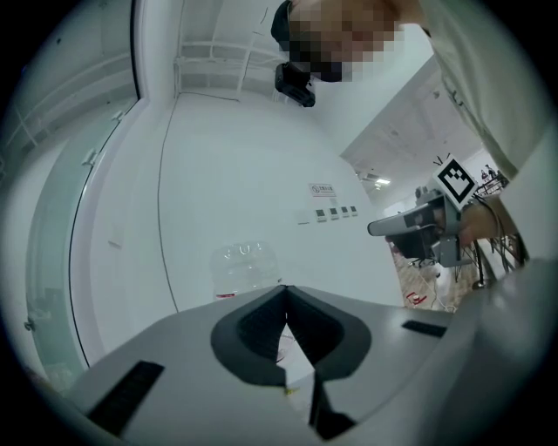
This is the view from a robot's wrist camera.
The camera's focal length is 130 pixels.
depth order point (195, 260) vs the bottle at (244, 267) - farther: point (195, 260)
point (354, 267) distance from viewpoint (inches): 34
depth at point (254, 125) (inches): 36
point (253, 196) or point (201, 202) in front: point (201, 202)
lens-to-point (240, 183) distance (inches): 28
